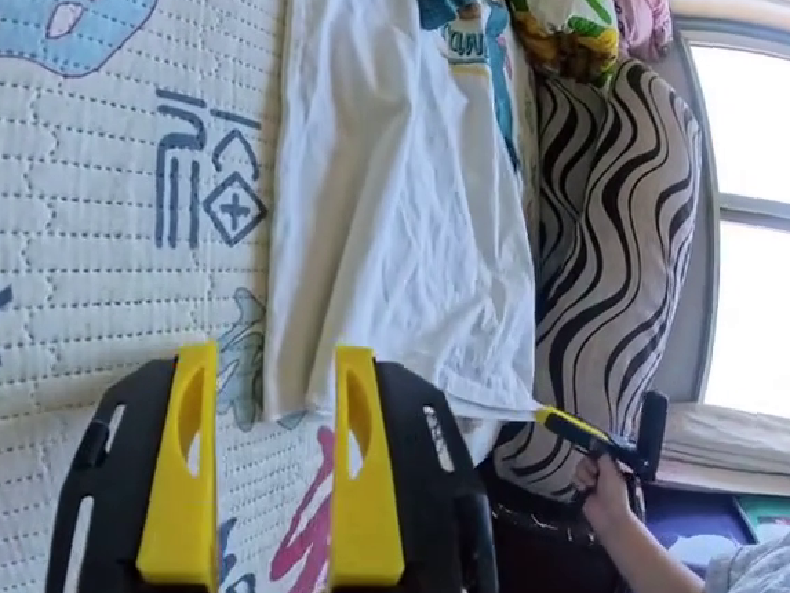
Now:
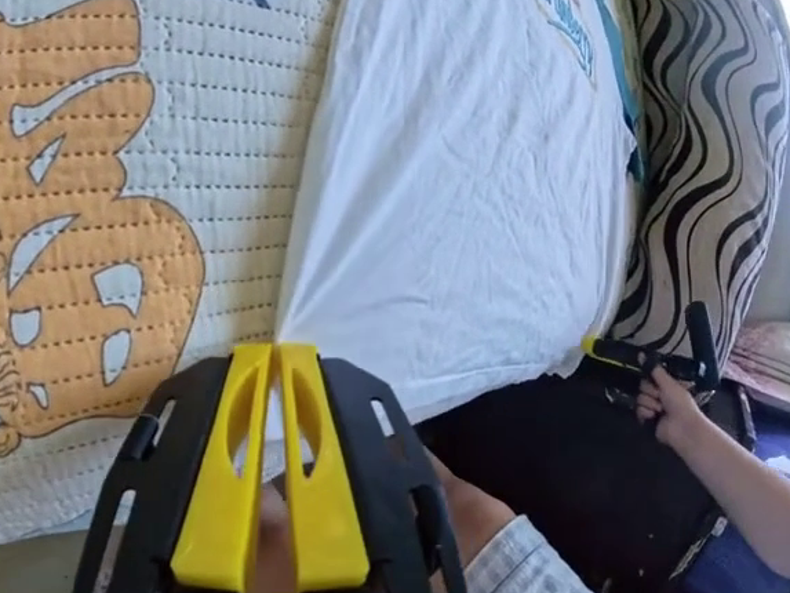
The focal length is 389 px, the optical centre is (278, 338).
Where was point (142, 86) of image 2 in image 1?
out of view
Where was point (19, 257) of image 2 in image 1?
out of view
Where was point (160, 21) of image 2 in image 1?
out of view
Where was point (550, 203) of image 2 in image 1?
hidden
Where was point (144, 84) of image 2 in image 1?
out of view
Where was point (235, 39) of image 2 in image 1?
out of view
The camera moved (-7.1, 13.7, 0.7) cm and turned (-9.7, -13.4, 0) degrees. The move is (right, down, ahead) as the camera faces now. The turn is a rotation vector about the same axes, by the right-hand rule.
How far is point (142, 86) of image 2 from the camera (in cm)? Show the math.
Match in image 1: out of view, so can't triangulate
Depth by eye ≈ 11.9 cm
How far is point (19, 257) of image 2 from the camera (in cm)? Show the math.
Match in image 1: out of view, so can't triangulate
Depth by eye ≈ 11.5 cm
